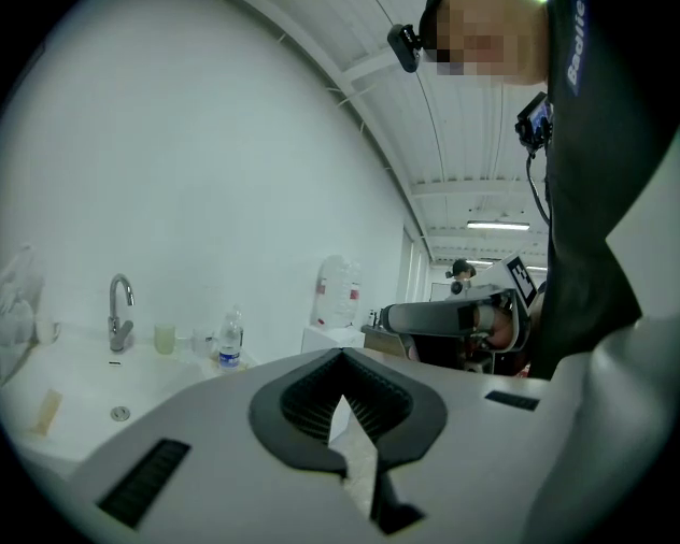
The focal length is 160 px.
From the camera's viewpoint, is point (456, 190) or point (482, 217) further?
point (482, 217)

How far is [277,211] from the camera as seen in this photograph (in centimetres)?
80.4

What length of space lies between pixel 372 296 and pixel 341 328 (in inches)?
34.40

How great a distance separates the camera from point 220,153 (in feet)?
1.705

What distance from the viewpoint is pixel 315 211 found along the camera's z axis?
1.030m

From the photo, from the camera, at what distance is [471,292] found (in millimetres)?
161

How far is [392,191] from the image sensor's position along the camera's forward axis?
7.118ft

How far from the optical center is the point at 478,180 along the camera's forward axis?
1.762m

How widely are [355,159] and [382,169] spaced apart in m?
0.698

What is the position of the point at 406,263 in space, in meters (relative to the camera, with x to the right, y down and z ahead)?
(1.488, -0.181, 3.494)

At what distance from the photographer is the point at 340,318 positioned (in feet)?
3.184

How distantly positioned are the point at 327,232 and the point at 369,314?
3.458 ft

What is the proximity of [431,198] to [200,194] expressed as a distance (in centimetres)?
323.5

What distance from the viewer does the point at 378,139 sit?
4.804 feet

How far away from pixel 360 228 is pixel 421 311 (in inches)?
57.60

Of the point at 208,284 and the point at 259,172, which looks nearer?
the point at 208,284

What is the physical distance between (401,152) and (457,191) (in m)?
1.028

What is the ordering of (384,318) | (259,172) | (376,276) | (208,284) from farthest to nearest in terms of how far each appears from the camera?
(376,276) → (259,172) → (208,284) → (384,318)

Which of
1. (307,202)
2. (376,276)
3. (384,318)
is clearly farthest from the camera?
(376,276)

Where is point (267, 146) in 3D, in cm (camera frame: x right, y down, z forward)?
(-39.0, -67.3, 69.7)

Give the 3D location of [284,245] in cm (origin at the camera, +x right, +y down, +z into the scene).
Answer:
(-30.6, -14.6, 86.2)

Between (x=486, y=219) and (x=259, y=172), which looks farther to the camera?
(x=486, y=219)

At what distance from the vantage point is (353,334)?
0.967m
